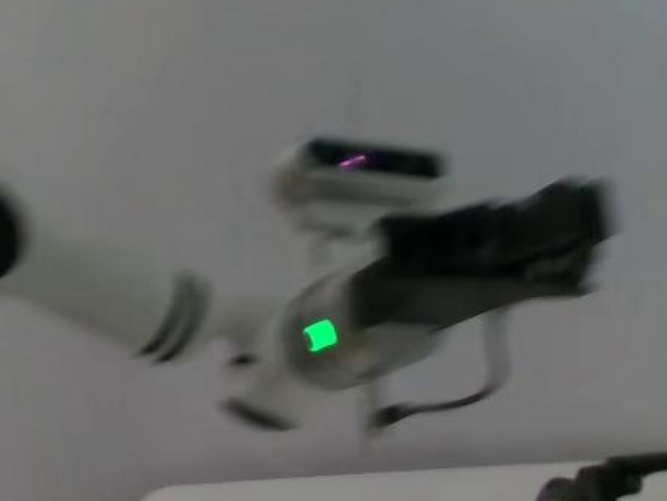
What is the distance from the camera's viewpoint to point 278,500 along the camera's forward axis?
0.78 meters

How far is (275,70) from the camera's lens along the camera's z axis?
0.71 metres

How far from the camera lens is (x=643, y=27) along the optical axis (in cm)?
75.3

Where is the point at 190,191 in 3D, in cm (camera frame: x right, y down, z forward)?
(-11.5, -4.8, 72.2)

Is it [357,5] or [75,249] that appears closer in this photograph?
[75,249]

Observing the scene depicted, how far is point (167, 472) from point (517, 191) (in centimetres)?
38.8

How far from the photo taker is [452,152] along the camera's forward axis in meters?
0.75

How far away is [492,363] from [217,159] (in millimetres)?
309

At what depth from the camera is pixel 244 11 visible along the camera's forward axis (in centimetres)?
69.5

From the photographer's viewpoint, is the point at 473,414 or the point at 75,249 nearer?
the point at 75,249

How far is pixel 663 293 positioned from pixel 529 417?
16.5cm

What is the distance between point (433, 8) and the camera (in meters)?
0.72

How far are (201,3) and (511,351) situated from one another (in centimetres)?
40.3

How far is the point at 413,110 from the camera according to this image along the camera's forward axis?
0.74 metres

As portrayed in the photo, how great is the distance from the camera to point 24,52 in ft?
2.21

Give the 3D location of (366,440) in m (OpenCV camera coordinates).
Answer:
(0.030, 0.172, 0.815)

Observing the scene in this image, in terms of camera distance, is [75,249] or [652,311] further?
[652,311]

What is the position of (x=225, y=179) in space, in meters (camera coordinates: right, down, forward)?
(-0.088, -0.058, 0.725)

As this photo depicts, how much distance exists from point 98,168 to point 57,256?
270mm

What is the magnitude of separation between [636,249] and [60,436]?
52.4cm

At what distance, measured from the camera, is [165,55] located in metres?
0.69
